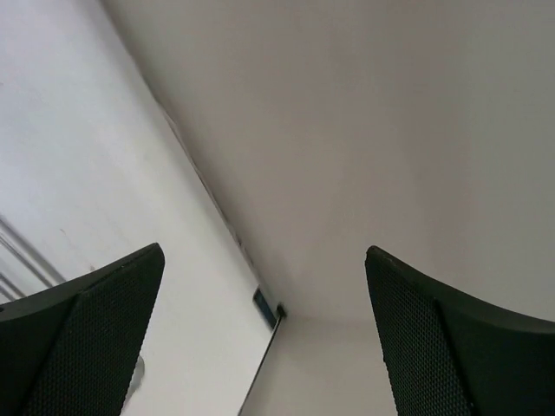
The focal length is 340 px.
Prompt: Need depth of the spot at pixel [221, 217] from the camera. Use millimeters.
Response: 591

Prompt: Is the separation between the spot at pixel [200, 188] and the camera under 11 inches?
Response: No

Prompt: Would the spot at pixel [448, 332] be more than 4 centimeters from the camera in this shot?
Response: Yes

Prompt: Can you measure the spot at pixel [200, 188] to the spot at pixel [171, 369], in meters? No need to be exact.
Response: 0.27

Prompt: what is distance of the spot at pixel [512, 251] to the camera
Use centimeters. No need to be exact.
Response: 44

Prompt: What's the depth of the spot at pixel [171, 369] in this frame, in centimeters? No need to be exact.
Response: 48

